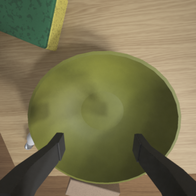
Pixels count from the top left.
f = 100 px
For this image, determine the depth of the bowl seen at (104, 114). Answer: 7.2 inches
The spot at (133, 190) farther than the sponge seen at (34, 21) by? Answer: 41.2 inches
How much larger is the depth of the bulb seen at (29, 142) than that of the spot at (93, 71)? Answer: 1.7 inches
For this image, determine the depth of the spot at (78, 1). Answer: 5.4 inches
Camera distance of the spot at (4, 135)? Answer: 8.3 inches
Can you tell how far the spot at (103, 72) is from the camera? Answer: 5.6 inches
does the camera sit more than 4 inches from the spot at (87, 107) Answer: yes
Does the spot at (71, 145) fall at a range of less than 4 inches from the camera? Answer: no
